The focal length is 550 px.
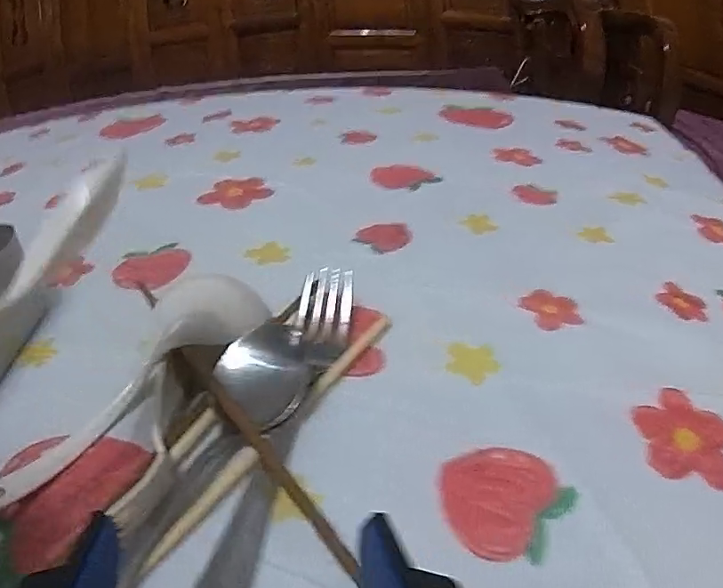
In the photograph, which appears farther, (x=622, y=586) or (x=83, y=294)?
(x=83, y=294)

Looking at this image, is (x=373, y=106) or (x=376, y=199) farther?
(x=373, y=106)

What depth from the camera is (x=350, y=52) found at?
3.932 ft

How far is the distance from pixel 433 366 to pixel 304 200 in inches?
7.29

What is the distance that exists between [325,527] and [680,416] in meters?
0.17

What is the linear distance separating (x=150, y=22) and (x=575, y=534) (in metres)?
1.42

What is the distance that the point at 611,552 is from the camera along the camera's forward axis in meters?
0.17

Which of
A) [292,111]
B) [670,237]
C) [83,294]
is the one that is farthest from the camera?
[292,111]

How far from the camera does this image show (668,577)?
156 millimetres

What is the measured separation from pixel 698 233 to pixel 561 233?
13.1 cm

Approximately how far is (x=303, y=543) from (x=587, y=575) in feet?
0.33

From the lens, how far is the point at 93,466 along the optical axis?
0.19 meters

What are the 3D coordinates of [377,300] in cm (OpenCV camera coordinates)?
(0.8, 0.3, 28.5)

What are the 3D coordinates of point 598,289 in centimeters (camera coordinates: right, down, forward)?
(13.8, -0.7, 29.7)

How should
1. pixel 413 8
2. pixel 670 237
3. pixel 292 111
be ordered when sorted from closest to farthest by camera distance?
pixel 670 237
pixel 292 111
pixel 413 8

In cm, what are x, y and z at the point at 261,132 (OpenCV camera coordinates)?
(-9.1, -16.1, 52.0)

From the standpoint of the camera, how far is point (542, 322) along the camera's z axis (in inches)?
10.66

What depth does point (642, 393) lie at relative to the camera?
230 mm

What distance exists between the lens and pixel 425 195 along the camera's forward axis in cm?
38.8

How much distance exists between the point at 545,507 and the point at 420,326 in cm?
11.0

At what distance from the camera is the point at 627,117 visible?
0.61 metres

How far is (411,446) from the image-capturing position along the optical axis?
0.21 m

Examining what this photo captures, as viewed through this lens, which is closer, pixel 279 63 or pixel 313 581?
pixel 313 581
